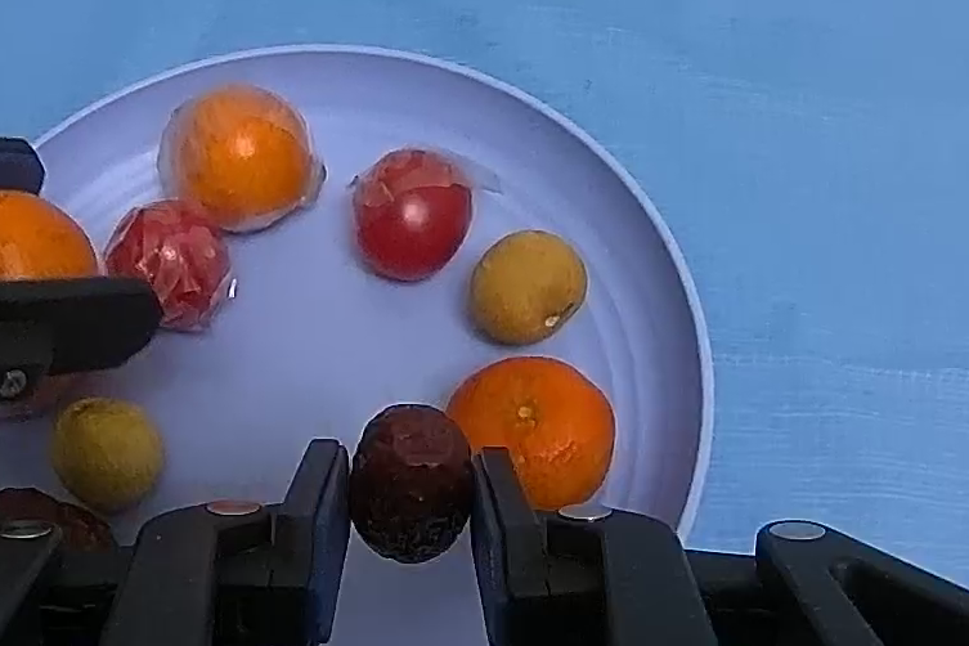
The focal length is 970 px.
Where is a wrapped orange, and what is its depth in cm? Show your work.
Location: (241, 160)
Endpoints: (167, 193), (306, 124)
Size in the image = √((306 - 167)² + (193 - 124)²) = 155 px
Physical size ≈ 4.1 cm
Depth = focal length × physical size / size in the image = 970 × 4.1 / 155 = 25.7 cm
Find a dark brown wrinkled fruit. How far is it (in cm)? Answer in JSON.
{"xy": [411, 497], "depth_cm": 13.4}
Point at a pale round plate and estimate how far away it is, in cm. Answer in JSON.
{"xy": [627, 205], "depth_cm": 22.7}
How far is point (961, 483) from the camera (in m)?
0.202
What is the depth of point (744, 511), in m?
0.205
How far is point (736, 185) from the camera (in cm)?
25.8
